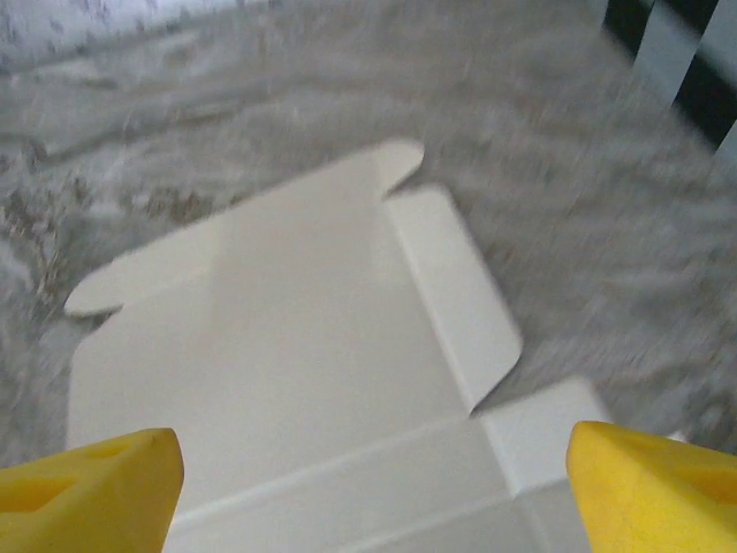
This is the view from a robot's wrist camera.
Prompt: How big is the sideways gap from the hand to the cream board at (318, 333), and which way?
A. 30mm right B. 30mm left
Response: B

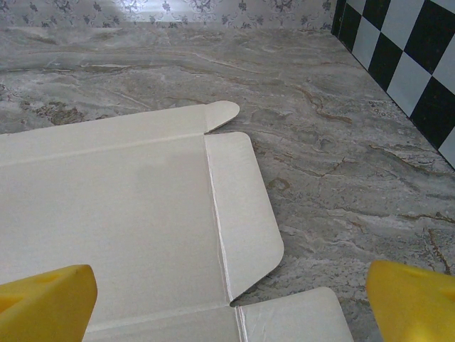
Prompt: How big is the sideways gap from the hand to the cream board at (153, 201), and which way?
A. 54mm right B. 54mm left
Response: B

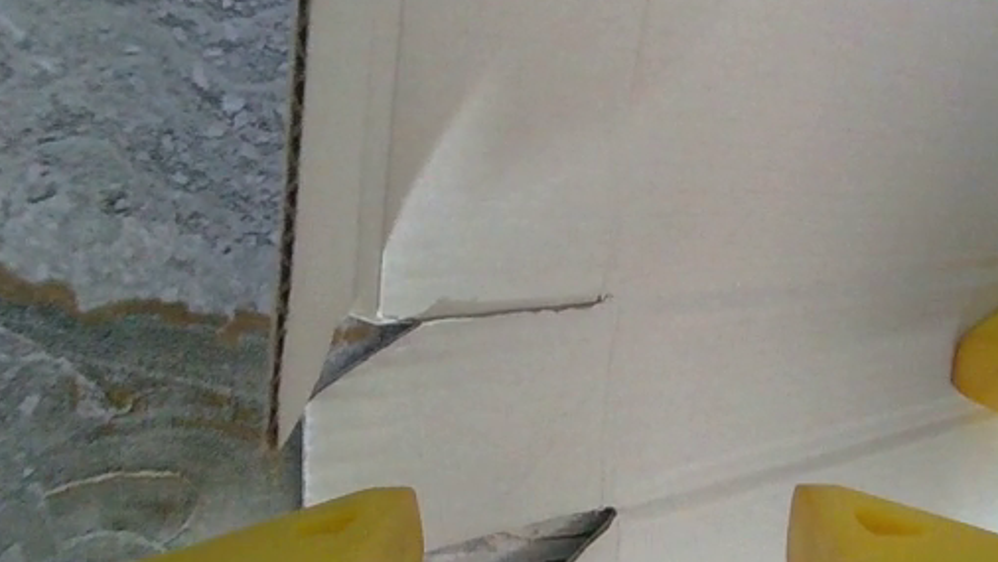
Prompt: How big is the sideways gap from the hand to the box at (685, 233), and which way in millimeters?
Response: 15mm right

